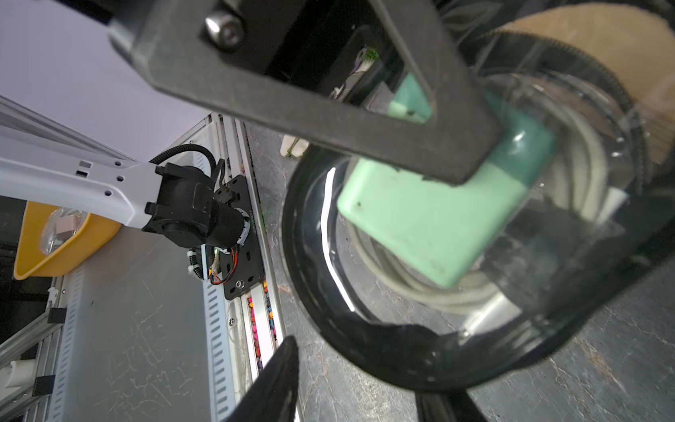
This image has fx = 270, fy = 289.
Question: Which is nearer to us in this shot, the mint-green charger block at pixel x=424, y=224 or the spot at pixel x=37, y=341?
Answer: the mint-green charger block at pixel x=424, y=224

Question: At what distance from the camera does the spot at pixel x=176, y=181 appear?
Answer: 36cm

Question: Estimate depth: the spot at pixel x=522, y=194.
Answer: 6cm

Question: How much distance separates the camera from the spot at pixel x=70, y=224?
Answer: 64cm

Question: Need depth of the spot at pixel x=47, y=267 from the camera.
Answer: 62cm

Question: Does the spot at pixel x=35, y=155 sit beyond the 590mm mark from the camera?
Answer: no

